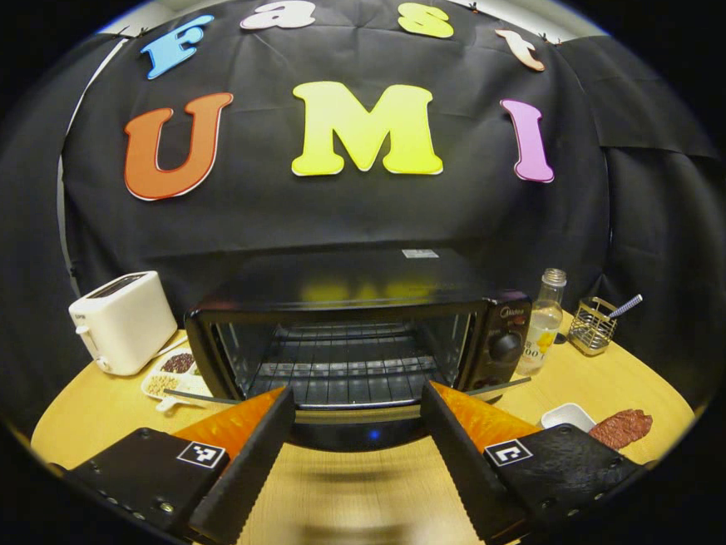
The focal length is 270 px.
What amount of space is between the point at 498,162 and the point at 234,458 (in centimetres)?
73.1

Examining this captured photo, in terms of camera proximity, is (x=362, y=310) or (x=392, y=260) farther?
(x=392, y=260)

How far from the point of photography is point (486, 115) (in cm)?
52.0

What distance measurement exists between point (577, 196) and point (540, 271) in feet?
0.963

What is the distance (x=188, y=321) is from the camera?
19.7cm

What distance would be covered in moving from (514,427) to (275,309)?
0.180m

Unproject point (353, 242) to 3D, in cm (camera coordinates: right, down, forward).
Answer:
(-1.9, -7.2, 55.4)

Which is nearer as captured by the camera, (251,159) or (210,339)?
(210,339)

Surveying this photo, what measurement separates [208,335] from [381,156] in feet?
1.651

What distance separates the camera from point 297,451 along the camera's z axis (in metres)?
0.223

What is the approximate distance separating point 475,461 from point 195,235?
619mm

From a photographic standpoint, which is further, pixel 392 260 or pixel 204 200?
pixel 204 200

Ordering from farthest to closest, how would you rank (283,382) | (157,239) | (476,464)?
1. (157,239)
2. (283,382)
3. (476,464)

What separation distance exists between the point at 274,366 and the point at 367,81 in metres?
0.685

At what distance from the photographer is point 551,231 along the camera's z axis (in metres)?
0.608

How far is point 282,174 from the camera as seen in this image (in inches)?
19.76

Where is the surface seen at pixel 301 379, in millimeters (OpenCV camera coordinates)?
(-75, 148, 294)

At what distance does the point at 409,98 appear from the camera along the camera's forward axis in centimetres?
49.6

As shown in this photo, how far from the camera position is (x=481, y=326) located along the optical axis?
0.211 meters

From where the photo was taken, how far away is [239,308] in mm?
196

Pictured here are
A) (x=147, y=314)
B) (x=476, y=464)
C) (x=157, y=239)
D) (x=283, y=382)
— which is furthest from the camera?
(x=157, y=239)

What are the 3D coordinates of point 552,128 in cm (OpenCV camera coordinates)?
(55.9, -48.9, 51.9)

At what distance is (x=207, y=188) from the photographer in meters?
0.480
